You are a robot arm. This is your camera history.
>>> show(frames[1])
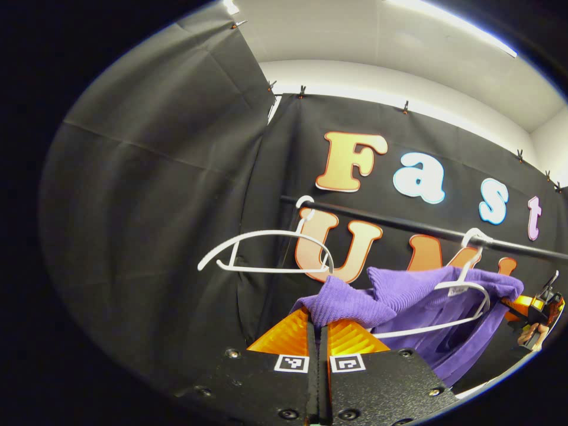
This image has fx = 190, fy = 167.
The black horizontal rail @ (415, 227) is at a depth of 23.0 cm.
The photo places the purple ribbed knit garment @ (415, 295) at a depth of 13.2 cm.
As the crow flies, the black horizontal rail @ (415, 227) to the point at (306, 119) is 80.3 cm.
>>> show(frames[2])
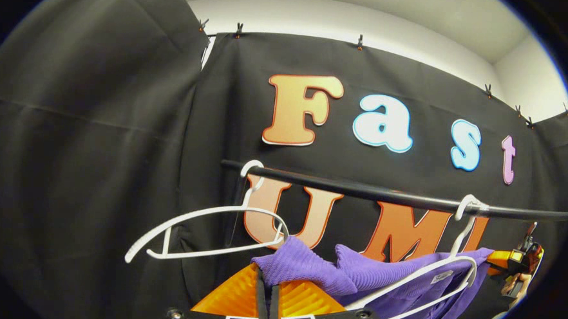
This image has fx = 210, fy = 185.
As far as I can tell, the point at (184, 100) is 71.0 cm from the camera.
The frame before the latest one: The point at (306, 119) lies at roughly 81.5 cm from the camera.
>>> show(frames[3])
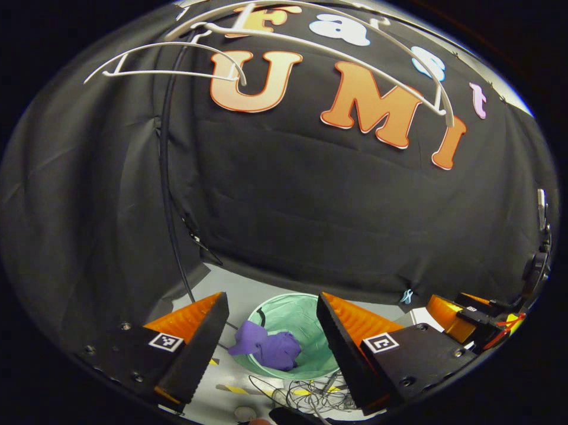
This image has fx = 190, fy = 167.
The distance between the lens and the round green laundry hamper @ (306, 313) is 66.0 cm.
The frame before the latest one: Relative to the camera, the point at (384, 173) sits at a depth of 61.1 cm.
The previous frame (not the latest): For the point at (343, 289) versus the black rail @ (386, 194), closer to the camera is the point at (343, 289).
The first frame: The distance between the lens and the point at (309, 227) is 69.3 cm.
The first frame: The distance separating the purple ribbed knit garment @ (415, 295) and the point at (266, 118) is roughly 101.7 cm.
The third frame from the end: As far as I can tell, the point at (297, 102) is 85.9 cm from the camera.
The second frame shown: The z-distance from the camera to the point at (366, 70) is 69.0 cm.
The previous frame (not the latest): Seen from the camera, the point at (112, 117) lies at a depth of 39.2 cm.
